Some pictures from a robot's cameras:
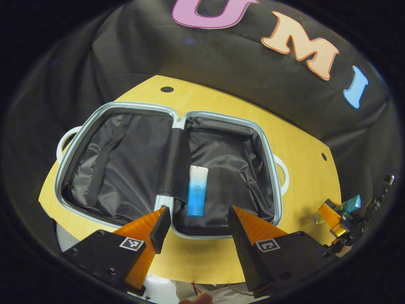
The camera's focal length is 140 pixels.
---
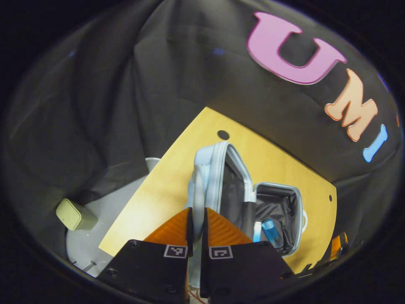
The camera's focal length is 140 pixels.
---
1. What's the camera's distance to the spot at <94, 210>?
Approximately 67.7 centimetres.
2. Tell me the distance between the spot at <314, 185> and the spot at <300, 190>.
Approximately 17.7 centimetres.
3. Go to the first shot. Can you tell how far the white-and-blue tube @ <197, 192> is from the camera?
Approximately 25.6 centimetres.
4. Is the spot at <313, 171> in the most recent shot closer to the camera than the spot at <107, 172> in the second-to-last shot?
No.
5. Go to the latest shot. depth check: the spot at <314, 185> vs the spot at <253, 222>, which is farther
The spot at <314, 185>.
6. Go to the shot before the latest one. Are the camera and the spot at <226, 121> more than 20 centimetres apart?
Yes.
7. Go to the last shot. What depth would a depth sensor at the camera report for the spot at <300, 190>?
Approximately 49.4 centimetres.
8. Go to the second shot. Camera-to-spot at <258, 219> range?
Approximately 35.3 centimetres.
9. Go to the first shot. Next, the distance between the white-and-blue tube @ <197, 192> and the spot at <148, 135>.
Approximately 17.8 centimetres.
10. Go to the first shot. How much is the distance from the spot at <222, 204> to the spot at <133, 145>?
Approximately 24.2 centimetres.
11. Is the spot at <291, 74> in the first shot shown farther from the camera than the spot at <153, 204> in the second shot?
Yes.
